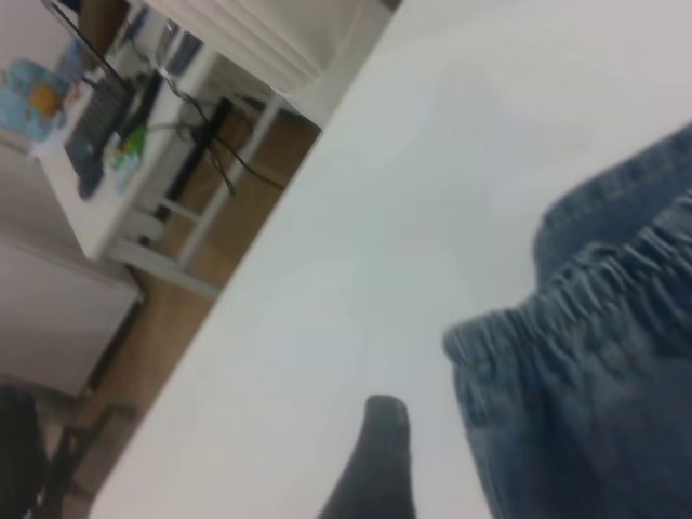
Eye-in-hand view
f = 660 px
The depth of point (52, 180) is 195.1 cm.
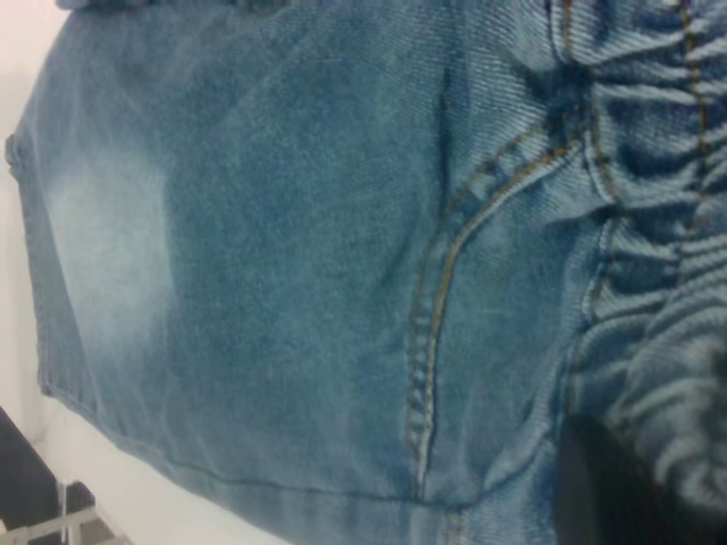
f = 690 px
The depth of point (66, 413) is 46.5 cm.
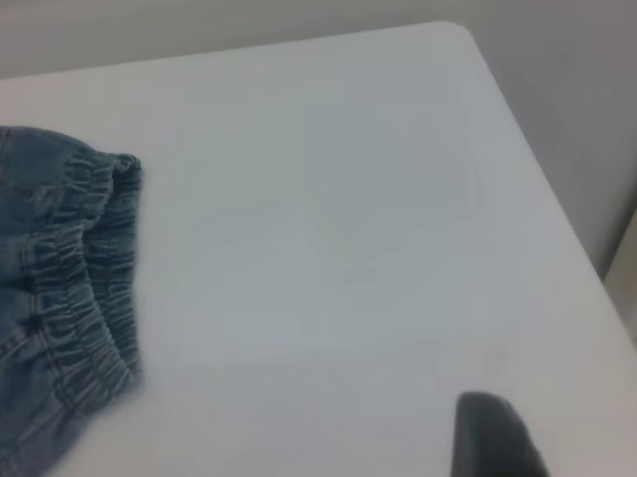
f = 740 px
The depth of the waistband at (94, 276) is 54.1 cm.
